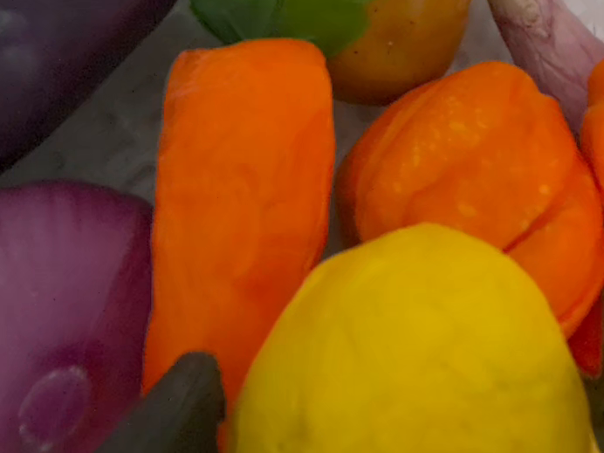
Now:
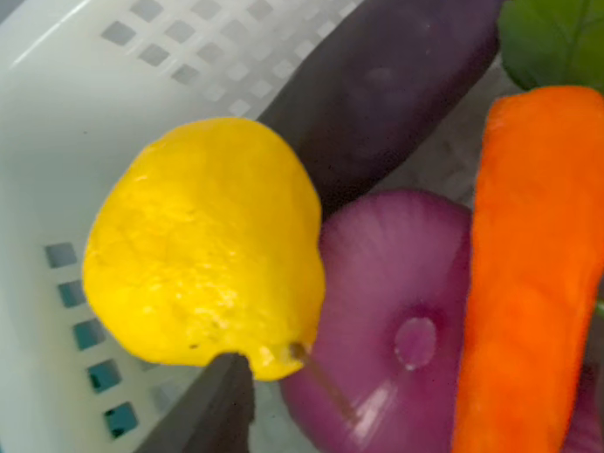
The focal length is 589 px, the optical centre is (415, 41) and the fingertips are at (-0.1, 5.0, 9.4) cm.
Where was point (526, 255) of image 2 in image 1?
[230, 246]
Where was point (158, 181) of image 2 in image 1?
out of view
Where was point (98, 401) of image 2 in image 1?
out of view
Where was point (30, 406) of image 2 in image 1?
out of view
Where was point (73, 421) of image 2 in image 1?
out of view
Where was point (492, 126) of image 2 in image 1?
[182, 90]
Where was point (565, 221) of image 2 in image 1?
[278, 197]
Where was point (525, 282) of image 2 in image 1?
[229, 278]
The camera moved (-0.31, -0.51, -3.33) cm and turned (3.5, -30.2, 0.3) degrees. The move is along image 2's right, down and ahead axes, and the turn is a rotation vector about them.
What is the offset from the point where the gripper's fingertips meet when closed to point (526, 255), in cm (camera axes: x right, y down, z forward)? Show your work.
Match in image 1: (230, 246)
Lens distortion: small, but non-square pixels can throw off triangulation
Depth ≈ 14.4 cm
Right of the camera ≈ 2.7 cm
Down from the camera ≈ 4.9 cm
Offset = (right, down, depth) - fingertips = (2.7, 4.9, 14.4) - (-0.1, 5.0, 9.4) = (2.8, -0.1, 5.0) cm
If I closed now, would that point be between the fingertips? no
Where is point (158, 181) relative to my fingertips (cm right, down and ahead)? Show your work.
Match in image 1: out of view, so can't triangulate
Depth ≈ 13.4 cm
Right of the camera ≈ -5.9 cm
Down from the camera ≈ 3.0 cm
Offset = (right, down, depth) - fingertips = (-5.9, 3.0, 13.4) - (-0.1, 5.0, 9.4) = (-5.8, -2.0, 4.0) cm
If I closed now, would that point be between the fingertips? no
